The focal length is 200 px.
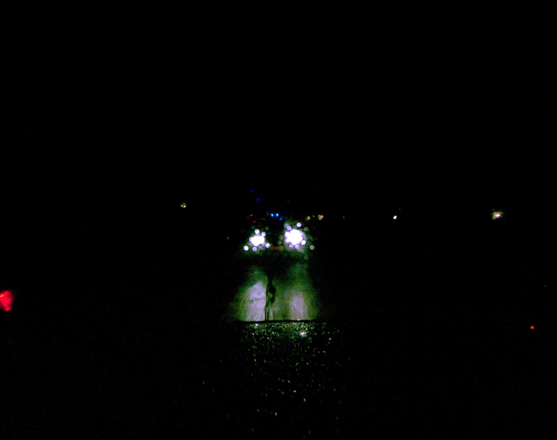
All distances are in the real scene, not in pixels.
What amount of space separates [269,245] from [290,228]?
1.99 m

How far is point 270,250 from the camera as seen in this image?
7.08m

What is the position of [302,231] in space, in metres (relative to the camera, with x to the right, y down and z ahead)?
(2.88, 1.22, 25.01)

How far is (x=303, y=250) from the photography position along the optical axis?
10251 mm

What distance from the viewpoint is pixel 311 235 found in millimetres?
19672

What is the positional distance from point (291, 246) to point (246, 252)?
3214mm

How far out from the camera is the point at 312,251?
9828 mm

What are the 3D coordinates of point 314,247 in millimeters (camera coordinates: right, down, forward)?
(1996, 1433, 11254)

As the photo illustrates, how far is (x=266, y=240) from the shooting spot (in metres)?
7.39

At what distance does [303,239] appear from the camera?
16.1 metres

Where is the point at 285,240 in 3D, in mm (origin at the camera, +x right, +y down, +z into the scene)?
(212, 675, 7428)

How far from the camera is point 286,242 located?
7348mm

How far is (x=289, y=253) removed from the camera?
24.0 ft

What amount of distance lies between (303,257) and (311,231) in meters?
17.8

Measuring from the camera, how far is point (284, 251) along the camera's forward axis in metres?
7.30
